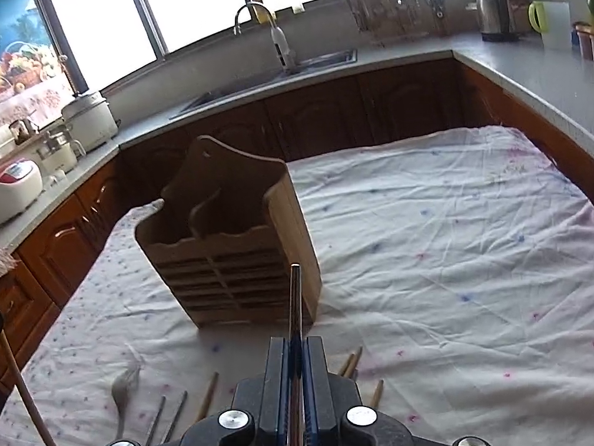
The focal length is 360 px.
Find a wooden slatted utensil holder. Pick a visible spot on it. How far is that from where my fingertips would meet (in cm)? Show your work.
Where the fingertips would meet: at (293, 352), depth ≈ 12.9 cm
Wooden slatted utensil holder: at (235, 198), depth ≈ 34.9 cm
Ahead = object depth - fingertip depth = 34.9 - 12.9 = 22.0 cm
Right of the fingertips ≈ -5.4 cm
Down from the fingertips ≈ -8.8 cm
Distance = √(ahead² + right² + down²) = √(22.0² + (-5.4)² + (-8.8)²) = 24.3 cm
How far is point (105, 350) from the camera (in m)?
0.416
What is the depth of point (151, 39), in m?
1.776
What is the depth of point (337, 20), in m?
1.516
